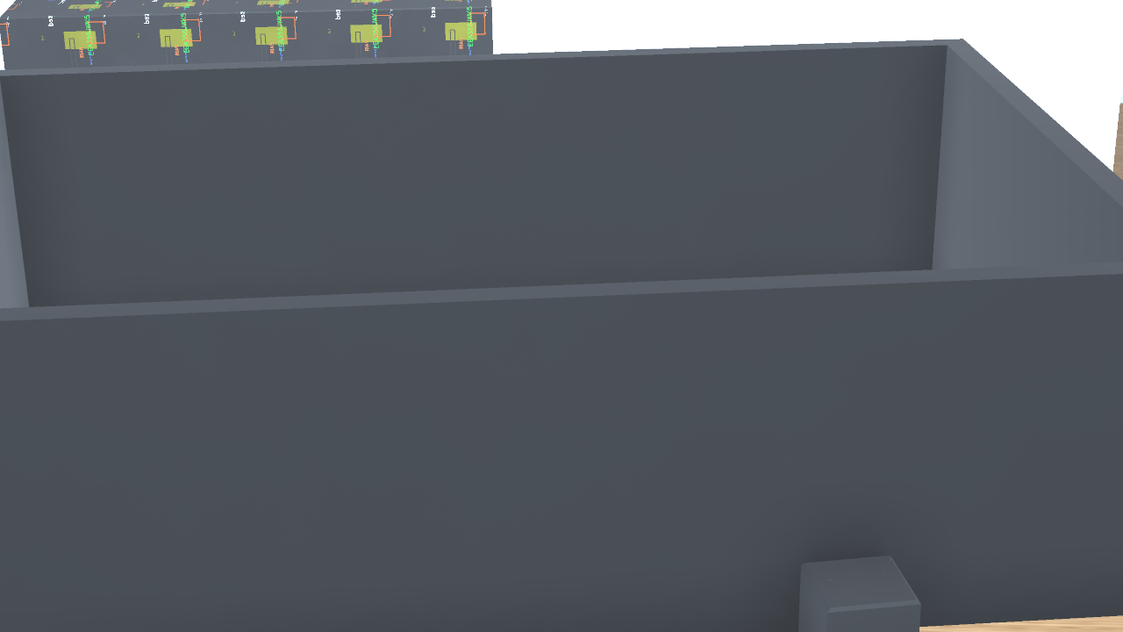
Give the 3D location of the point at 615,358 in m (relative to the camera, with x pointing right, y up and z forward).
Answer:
(0.023, -0.018, 0.807)

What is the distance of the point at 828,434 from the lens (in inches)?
32.65

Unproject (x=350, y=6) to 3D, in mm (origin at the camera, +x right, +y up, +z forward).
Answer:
(-132, 194, 1195)

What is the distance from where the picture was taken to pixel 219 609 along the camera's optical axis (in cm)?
83.7

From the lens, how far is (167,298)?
1.190 m

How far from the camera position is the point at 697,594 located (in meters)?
0.855

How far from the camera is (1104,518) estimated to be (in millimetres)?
857

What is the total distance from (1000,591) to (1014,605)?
0.42 inches

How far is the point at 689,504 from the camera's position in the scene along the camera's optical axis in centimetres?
83.7

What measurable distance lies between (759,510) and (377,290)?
0.425 metres

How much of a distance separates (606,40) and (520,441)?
0.692m

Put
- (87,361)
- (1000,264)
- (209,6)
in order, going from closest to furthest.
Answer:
(87,361) → (1000,264) → (209,6)

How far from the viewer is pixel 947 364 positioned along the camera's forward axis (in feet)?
2.694

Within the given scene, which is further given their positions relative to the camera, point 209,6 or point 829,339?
point 209,6

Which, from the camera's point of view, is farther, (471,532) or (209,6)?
(209,6)

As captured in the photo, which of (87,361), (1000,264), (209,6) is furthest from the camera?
(209,6)

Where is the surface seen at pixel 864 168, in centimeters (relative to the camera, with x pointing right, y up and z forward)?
(19.0, 9.3, 119.6)

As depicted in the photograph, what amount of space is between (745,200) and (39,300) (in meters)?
0.445

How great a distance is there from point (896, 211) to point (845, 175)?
0.043 m

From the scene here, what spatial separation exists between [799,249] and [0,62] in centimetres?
319.0

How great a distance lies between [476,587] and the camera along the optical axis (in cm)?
84.4

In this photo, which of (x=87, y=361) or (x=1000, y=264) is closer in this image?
(x=87, y=361)

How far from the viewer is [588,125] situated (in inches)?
46.06
